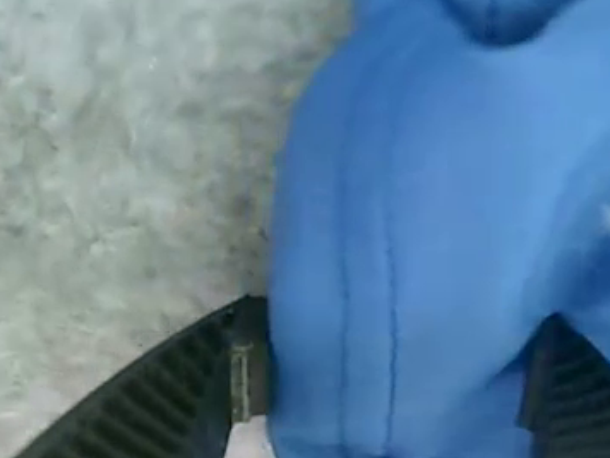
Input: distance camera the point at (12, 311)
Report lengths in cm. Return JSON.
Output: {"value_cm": 12.9}
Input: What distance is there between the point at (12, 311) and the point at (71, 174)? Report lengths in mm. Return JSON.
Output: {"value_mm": 31}
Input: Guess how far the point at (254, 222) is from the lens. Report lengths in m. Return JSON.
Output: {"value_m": 0.115}
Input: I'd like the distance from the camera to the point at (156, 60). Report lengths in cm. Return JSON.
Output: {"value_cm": 10.1}
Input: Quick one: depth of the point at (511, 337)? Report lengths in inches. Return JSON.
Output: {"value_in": 4.3}
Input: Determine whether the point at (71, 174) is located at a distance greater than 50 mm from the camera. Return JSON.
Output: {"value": true}
